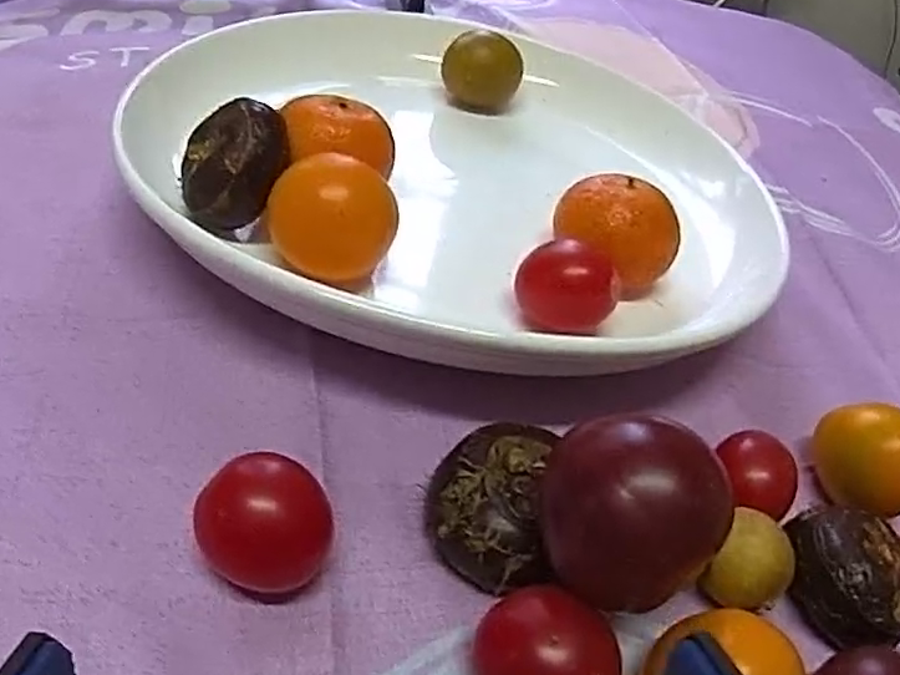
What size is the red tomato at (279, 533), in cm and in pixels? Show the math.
True size ≈ 3.1 cm
Endpoints: (205, 484), (325, 564)
Apparent size = √((325 - 205)² + (564 - 484)²) = 144 px
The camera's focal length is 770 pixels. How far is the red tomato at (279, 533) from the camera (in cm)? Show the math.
Distance from the camera = focal length · true size / apparent size = 770 · 3.1 / 144 = 16.6 cm
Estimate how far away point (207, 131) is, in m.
0.23
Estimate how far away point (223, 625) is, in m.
0.17
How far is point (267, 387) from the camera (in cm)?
21.4
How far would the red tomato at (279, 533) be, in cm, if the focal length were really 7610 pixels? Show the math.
Distance from the camera = focal length · true size / apparent size = 7610 · 3.1 / 144 = 163.8 cm
